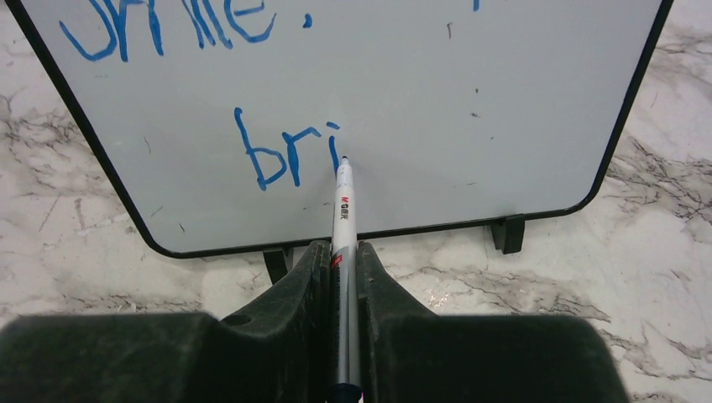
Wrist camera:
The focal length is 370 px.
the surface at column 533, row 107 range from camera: 20 cm
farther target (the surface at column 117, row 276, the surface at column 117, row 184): the surface at column 117, row 276
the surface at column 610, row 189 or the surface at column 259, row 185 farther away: the surface at column 610, row 189
